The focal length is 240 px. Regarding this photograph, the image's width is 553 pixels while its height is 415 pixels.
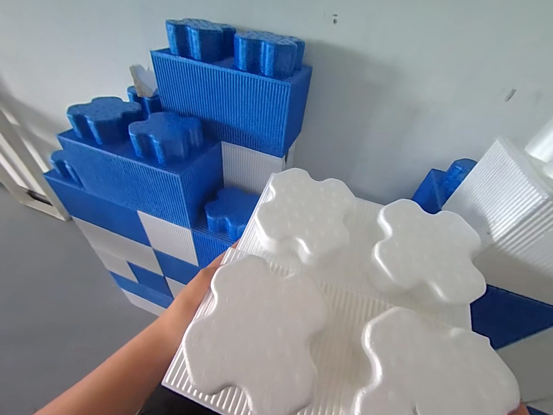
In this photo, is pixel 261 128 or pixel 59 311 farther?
pixel 59 311

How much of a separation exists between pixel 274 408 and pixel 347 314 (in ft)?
0.393

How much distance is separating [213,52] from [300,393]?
0.546 meters

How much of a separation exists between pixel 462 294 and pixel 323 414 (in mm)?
185

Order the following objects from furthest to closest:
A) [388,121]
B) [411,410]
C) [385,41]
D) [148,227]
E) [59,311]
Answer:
1. [59,311]
2. [148,227]
3. [388,121]
4. [385,41]
5. [411,410]

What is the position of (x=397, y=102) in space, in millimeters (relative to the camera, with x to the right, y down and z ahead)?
(263, -227, 511)

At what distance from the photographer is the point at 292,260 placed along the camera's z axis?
1.047 ft

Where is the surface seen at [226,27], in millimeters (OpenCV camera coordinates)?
(-99, -357, 470)

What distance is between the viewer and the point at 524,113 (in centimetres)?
44.8

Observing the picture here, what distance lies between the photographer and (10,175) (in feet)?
4.720

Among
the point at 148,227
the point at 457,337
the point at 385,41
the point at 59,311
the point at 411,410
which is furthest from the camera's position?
the point at 59,311

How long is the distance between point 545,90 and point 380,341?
57.1 centimetres

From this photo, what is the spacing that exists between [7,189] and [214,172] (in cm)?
188.9

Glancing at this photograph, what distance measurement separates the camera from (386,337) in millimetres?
204

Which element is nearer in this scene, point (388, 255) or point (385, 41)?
point (388, 255)

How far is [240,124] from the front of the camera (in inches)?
20.20

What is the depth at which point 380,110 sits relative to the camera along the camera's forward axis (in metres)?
0.535

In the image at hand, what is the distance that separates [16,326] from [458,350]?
1.997 meters

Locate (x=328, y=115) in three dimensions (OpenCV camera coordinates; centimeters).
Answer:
(12.9, -22.6, 58.4)

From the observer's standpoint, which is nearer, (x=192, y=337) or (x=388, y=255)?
(x=192, y=337)

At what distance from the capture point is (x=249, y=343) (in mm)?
202

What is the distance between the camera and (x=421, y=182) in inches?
22.74

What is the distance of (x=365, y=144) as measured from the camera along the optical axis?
59.2 cm
